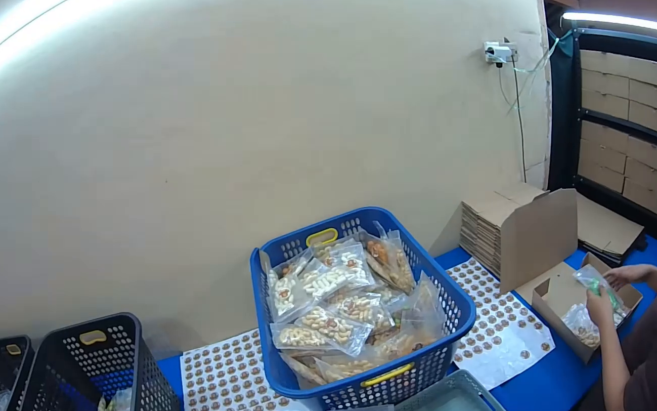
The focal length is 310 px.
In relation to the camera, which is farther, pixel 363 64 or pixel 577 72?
pixel 577 72

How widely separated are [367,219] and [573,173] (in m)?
1.383

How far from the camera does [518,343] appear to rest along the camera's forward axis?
2.443 feet

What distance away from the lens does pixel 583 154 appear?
128.0 cm

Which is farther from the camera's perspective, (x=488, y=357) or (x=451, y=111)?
(x=451, y=111)

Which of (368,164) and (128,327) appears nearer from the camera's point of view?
(128,327)

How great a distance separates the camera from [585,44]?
99.7cm

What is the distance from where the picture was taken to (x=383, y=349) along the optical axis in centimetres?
68.3

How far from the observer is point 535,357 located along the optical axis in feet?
2.241

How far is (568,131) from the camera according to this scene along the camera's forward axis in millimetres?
1238

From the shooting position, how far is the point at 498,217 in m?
1.023

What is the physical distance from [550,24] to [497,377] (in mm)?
1457

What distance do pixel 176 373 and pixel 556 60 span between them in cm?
204.1

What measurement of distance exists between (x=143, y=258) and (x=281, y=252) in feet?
1.505

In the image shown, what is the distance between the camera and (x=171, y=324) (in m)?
0.948

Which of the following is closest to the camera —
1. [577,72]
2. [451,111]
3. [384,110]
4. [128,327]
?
[128,327]

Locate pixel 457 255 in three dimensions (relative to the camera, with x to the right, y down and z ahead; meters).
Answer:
(0.538, 0.204, 1.201)

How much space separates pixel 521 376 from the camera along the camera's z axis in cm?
63.9

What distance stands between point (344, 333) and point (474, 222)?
70.9 centimetres

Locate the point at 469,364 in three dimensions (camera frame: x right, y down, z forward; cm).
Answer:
(39.4, 43.9, 71.6)

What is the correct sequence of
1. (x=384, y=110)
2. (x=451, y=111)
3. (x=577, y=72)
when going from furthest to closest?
(x=577, y=72) > (x=451, y=111) > (x=384, y=110)

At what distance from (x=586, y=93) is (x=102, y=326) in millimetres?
2199

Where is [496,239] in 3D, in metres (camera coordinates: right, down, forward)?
(0.608, 0.120, 1.002)
